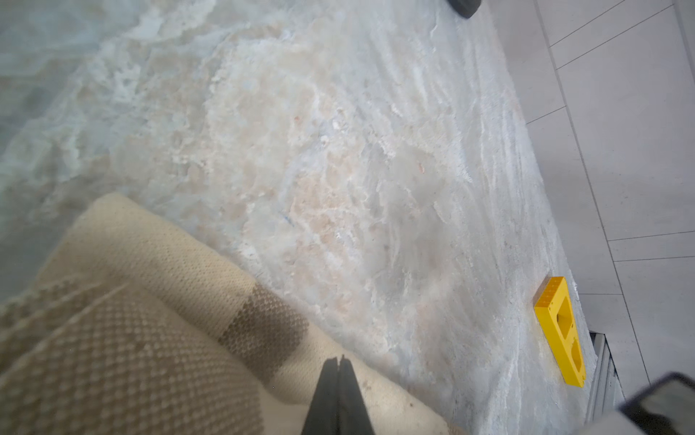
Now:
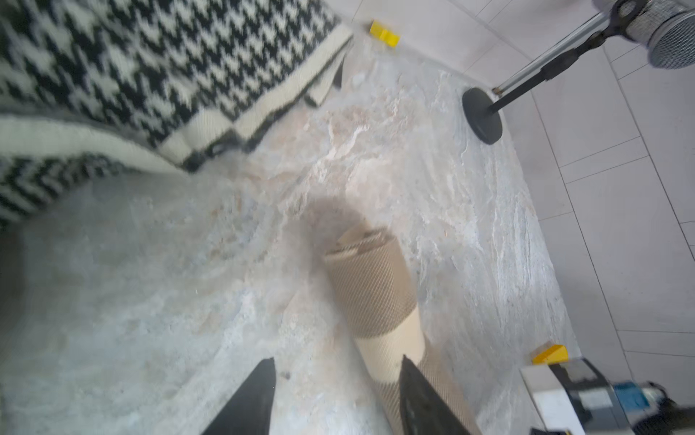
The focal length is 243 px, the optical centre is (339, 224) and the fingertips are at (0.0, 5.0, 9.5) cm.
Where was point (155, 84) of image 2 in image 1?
out of view
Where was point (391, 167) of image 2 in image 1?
[313, 57]
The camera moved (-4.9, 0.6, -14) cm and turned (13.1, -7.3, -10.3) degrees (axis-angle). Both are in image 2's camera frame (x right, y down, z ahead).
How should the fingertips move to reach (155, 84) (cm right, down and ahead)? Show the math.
In image 1: out of view, so can't triangulate
Depth by eye ≈ 15.3 cm
Right of the camera ≈ -11.6 cm
Down from the camera ≈ -8.3 cm
Offset = (right, down, depth) − fingertips = (-11.6, -8.3, 15.3) − (0.0, 5.0, 9.5) = (-11.6, -13.3, 5.8) cm
Between the fingers? no
